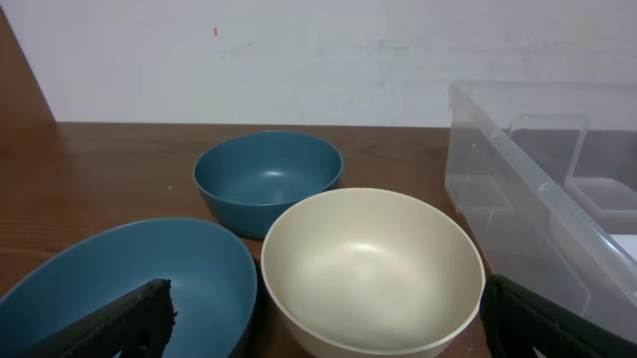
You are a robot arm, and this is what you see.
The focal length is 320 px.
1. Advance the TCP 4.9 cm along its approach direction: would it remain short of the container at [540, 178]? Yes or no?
yes
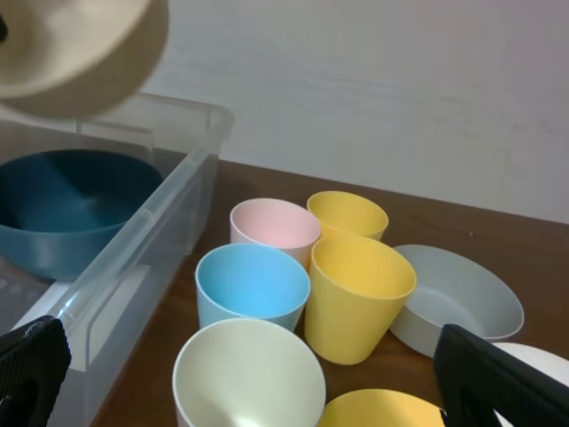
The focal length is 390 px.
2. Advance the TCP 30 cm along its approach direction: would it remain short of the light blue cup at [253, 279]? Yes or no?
no
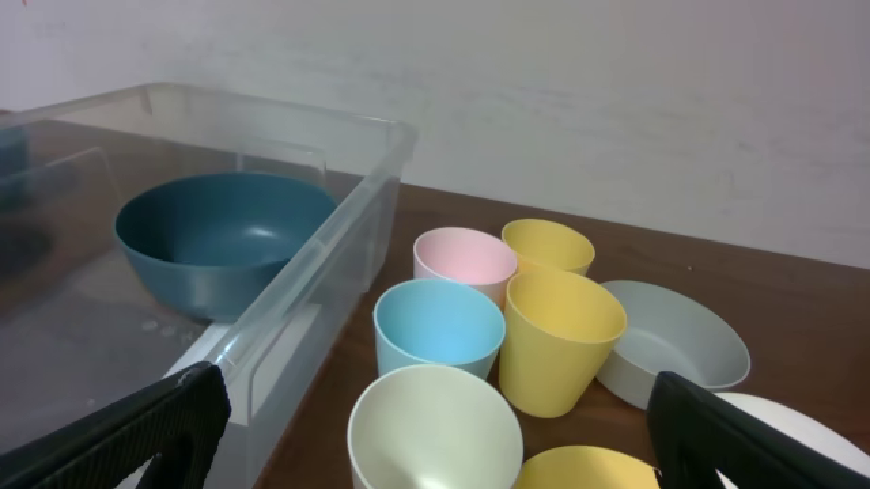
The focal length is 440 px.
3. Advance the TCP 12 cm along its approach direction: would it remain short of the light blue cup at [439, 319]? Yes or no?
yes
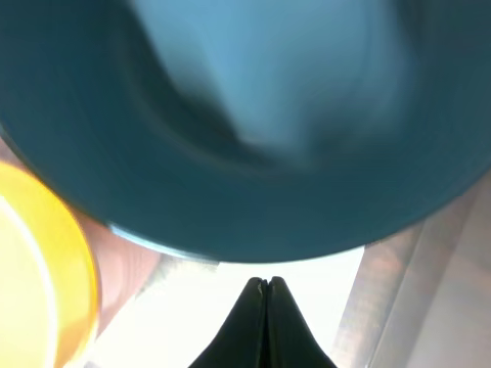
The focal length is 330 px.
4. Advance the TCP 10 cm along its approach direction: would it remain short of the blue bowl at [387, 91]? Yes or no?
no
